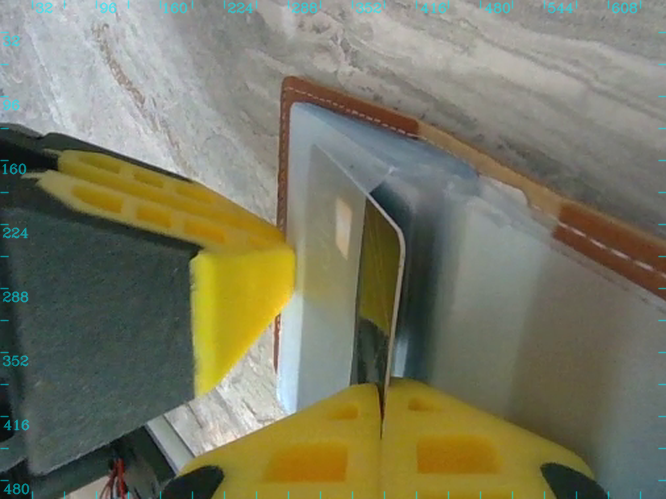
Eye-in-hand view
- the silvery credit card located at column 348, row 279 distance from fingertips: 0.033 metres.
